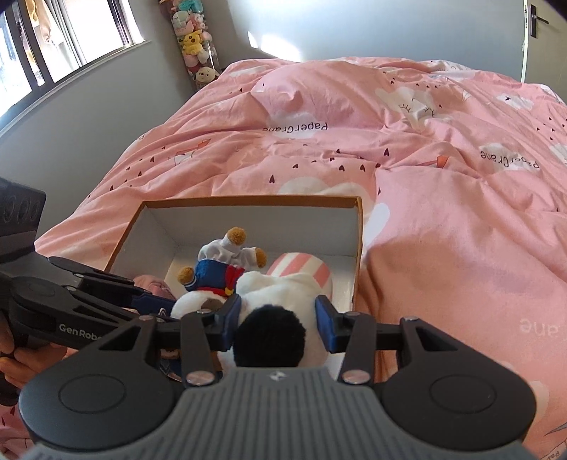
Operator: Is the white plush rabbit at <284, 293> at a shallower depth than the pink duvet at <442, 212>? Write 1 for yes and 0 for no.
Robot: 1
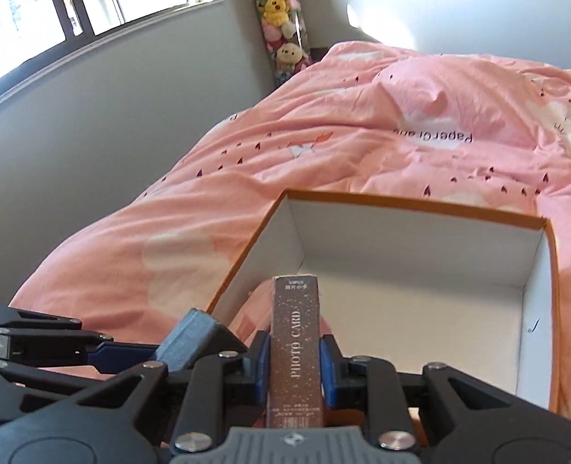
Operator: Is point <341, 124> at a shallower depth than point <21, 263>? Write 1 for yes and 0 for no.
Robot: 1
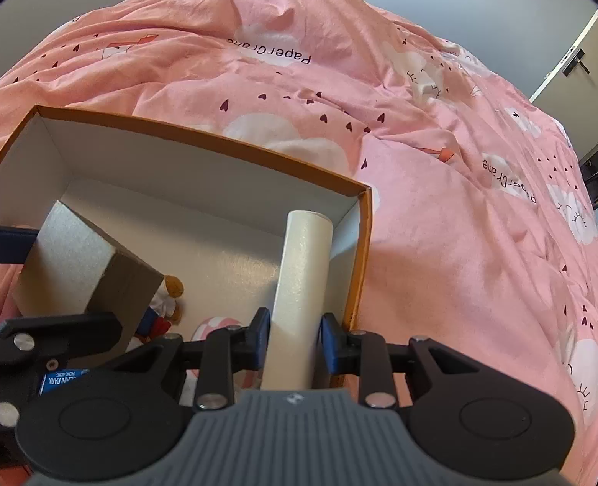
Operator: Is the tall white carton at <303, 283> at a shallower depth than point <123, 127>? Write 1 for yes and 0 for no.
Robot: 1
